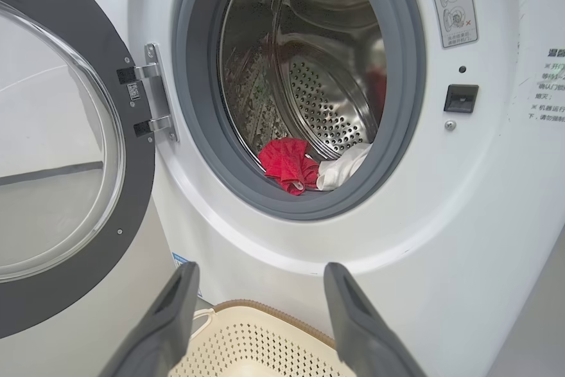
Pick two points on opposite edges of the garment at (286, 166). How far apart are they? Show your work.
Physical span ≈ 8.0 cm
Opposite edges: (266, 175), (309, 158)
Span in the image = sqrt((309 - 266)^2 + (175 - 158)^2) = 46 px
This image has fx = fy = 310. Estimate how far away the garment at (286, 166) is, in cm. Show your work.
Distance from the camera = focal length * physical span / span in the image = 310 * 8.0 / 46 = 53.9 cm
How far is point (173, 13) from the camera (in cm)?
39.9
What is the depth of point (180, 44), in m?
0.417
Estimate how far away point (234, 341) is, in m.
0.577
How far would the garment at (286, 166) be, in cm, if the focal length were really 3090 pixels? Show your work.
Distance from the camera = focal length * physical span / span in the image = 3090 * 8.0 / 46 = 537.4 cm
